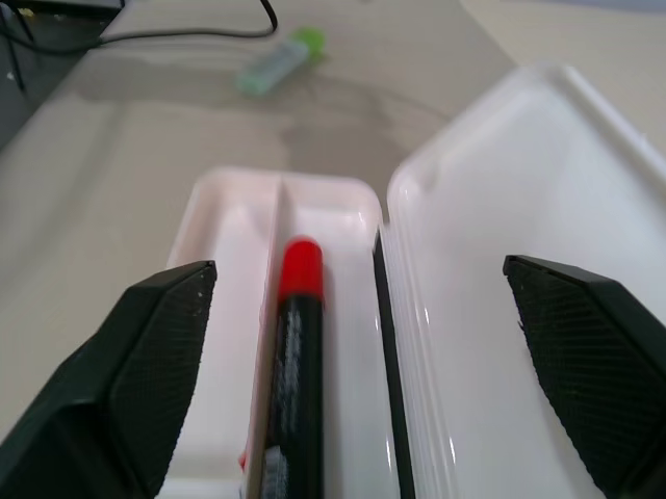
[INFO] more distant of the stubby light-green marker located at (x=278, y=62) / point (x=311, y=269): stubby light-green marker located at (x=278, y=62)
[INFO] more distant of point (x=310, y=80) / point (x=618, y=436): point (x=310, y=80)
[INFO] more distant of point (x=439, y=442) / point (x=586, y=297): point (x=439, y=442)
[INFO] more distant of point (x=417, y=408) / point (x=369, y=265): point (x=369, y=265)
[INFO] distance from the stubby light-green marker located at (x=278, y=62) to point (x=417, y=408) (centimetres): 27.0
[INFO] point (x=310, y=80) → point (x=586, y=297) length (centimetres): 28.5
